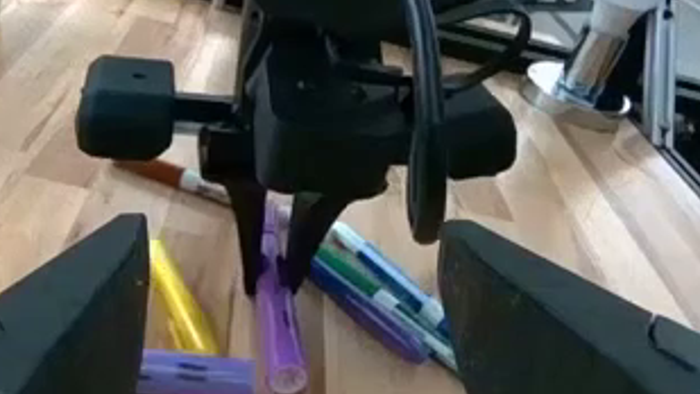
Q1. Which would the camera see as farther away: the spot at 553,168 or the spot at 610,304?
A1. My answer is the spot at 553,168.

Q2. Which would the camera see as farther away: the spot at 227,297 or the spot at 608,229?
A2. My answer is the spot at 608,229.

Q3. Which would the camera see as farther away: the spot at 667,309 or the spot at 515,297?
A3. My answer is the spot at 667,309.

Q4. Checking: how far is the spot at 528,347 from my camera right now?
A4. The camera is 8.7 cm from the spot at 528,347.

